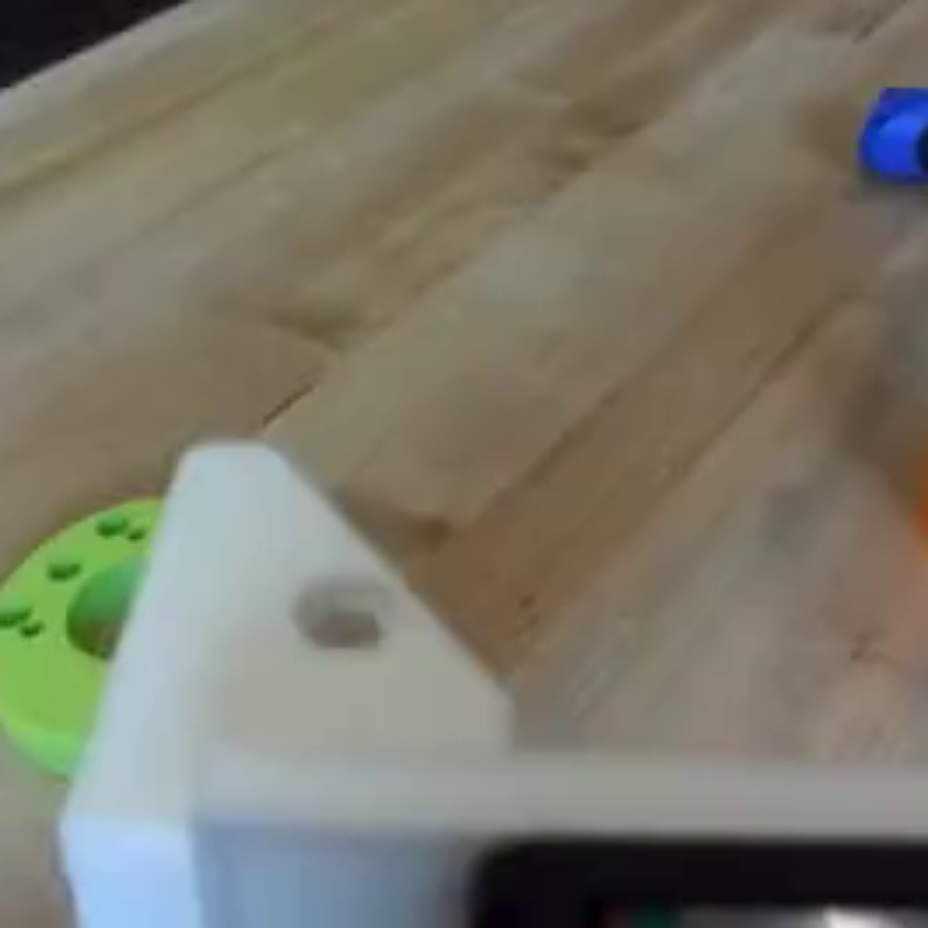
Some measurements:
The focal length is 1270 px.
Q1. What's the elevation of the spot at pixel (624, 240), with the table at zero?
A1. ~0mm

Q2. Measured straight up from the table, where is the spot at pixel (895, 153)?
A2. ~21mm

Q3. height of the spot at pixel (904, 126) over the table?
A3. ~31mm

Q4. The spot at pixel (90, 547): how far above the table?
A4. ~20mm

